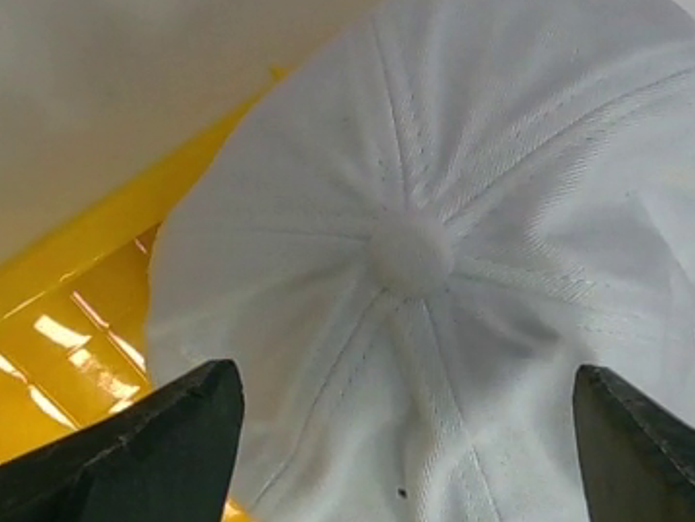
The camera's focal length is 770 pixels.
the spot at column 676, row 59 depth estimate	16.5 cm
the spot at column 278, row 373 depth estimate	17.6 cm
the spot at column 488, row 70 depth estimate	15.9 cm
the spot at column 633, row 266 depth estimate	15.3 cm
